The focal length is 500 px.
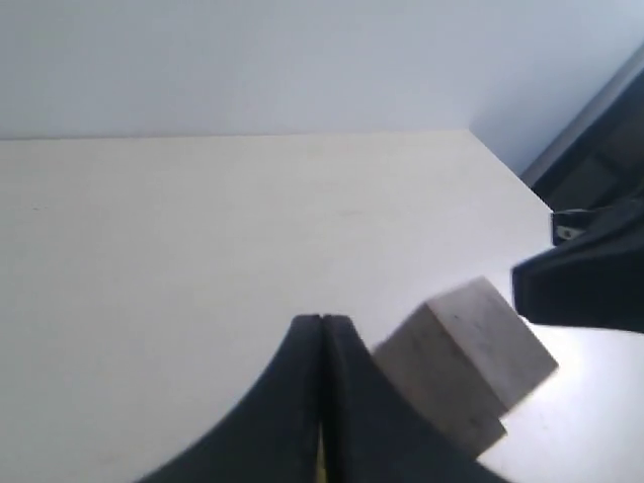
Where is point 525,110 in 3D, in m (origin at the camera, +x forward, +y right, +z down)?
(1.025, 0.418, -0.269)

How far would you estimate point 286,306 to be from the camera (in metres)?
0.444

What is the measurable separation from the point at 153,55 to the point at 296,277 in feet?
0.775

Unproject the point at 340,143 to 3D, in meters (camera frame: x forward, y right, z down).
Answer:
(0.685, 0.026, -0.136)

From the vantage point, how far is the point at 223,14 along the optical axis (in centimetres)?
44.0

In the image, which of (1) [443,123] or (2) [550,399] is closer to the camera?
(2) [550,399]

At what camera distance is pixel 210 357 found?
0.376m

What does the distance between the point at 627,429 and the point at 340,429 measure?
622 mm

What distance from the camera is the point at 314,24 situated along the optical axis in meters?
0.511

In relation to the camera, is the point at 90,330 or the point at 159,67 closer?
the point at 90,330

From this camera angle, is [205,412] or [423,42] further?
[423,42]

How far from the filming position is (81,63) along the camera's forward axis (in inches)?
15.82

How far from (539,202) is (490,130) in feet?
0.638

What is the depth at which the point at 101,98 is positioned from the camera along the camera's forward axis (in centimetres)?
43.8

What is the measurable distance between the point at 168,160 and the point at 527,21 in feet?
1.934

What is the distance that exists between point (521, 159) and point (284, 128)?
83.9cm

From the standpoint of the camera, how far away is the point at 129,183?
44.9 cm

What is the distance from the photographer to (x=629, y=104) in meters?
1.209

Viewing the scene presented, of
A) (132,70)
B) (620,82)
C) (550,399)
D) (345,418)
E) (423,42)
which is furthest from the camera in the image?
(620,82)

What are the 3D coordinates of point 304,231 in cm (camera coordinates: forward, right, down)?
(52.3, -1.9, -1.1)

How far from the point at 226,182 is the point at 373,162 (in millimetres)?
252

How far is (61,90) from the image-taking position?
1.348 feet

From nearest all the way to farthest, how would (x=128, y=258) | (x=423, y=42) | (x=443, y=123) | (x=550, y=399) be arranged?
(x=128, y=258)
(x=550, y=399)
(x=423, y=42)
(x=443, y=123)
